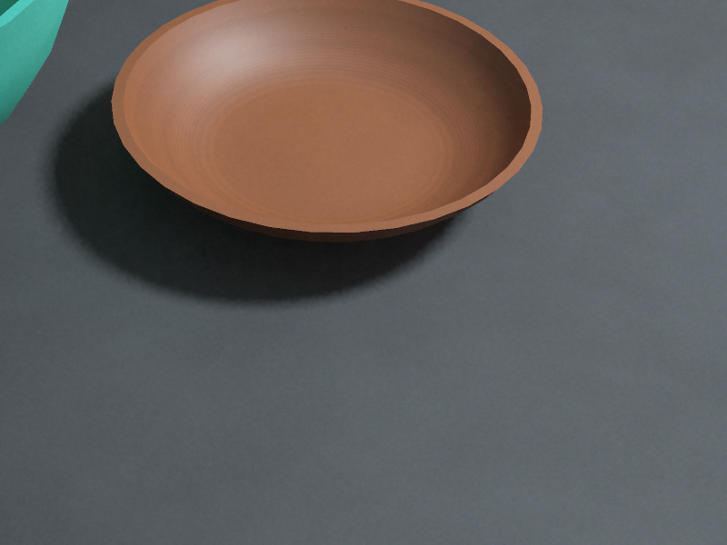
Tell me the distance from the viewpoint to the surface at <553, 81>.

Approximately 379 millimeters

What's the depth to the surface at <513, 472>?

Approximately 265 millimeters

the depth at the bowl at <327, 114>?

Approximately 353 millimeters

